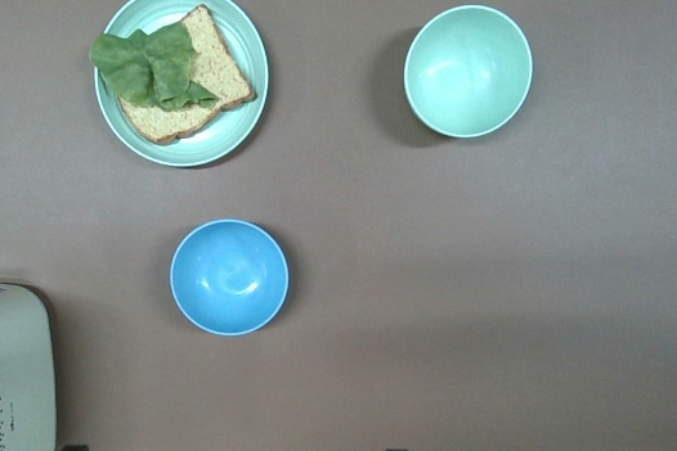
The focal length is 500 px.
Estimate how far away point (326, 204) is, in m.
0.61
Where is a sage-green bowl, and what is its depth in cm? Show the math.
Position in the image: (469, 67)
Edge pixels: (468, 5), (468, 136)
Size in the image = 136 - 5 = 131 px
Physical size ~ 13.5 cm
Depth = focal length * physical size / size in the image = 500 * 13.5 / 131 = 51.5 cm
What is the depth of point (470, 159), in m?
0.59
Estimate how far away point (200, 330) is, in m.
0.64
